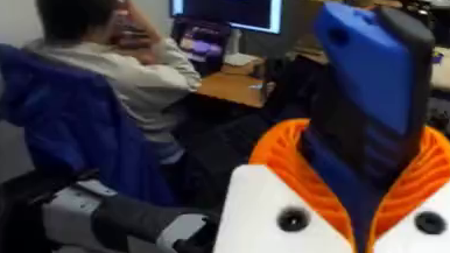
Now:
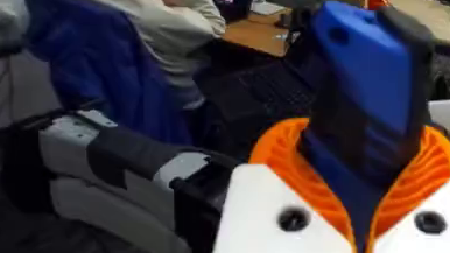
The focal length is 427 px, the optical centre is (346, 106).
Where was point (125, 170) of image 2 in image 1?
[128, 236]
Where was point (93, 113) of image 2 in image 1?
[93, 183]
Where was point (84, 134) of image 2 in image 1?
[86, 205]
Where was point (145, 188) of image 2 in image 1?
[146, 251]
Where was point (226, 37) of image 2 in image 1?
[202, 91]
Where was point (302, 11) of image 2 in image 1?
[274, 61]
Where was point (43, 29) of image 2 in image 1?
[20, 96]
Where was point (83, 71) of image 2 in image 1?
[60, 135]
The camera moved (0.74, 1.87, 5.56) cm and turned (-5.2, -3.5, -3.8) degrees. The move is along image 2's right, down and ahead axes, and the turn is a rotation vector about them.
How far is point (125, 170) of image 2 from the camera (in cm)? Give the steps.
In image 1: (128, 236)
Lens distortion: small
Without the rotation = (128, 236) rotated by (5.2, 3.5, 3.8) degrees = (158, 179)
Parallax in x = 158 - 125 = 33 px
Pixels from centre = 158 - 346 = -188 px
Depth = (focal length * move right - pixels from centre * move ahead) / parallax = (427 * 0.74 - (-188) * 5.56) / 33 = (315.98 - (-1045.28)) / 33 = 1361.26 / 33 = 41.3 cm
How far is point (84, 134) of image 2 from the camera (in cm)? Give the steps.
In image 1: (86, 205)
Lens distortion: small
Without the rotation = (86, 205) rotated by (5.2, 3.5, 3.8) degrees = (120, 147)
Parallax in x = 120 - 84 = 36 px
Pixels from centre = 120 - 346 = -226 px
Depth = (focal length * move right - pixels from centre * move ahead) / parallax = (427 * 0.74 - (-226) * 5.56) / 36 = (315.98 - (-1256.56)) / 36 = 1572.54 / 36 = 43.7 cm
